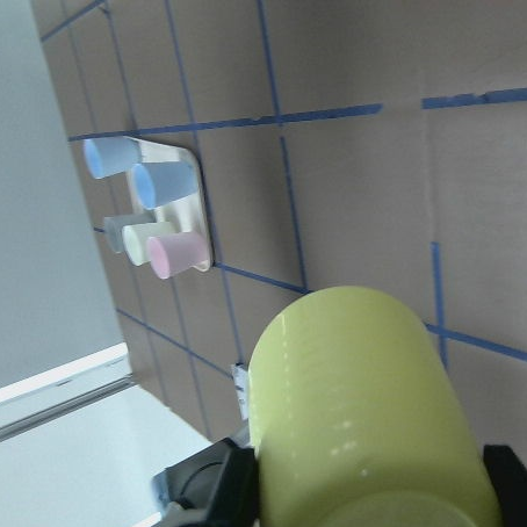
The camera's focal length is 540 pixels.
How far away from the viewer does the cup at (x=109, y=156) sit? About 102.0 cm
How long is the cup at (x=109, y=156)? About 10.6 cm
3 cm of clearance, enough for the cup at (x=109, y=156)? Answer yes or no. No
